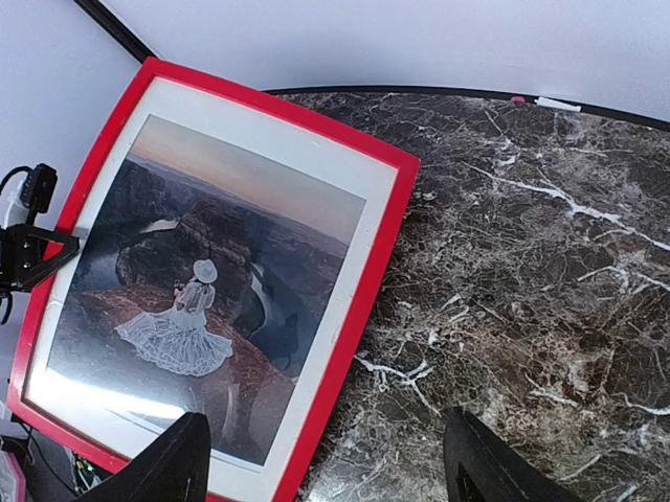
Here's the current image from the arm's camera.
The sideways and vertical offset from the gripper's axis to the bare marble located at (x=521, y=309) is 18.8 cm to the right and 9.5 cm down.
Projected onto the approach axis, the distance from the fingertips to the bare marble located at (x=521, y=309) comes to 19.3 cm.
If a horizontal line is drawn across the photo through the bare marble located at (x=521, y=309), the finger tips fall below it.
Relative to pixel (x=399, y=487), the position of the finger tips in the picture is higher.
